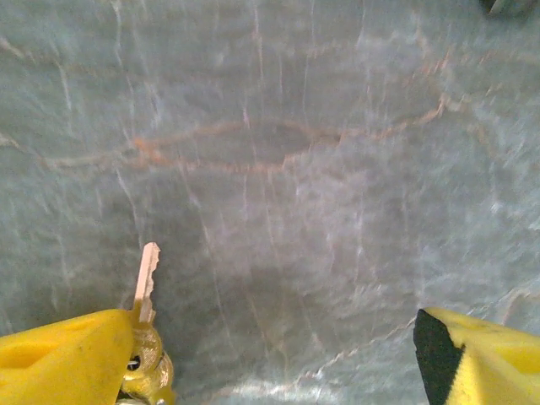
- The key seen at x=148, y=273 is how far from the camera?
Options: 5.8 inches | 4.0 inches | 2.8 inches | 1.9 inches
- 4.0 inches
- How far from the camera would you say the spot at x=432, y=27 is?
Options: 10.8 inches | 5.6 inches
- 5.6 inches
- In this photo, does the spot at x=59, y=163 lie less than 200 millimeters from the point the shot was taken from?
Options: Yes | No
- Yes
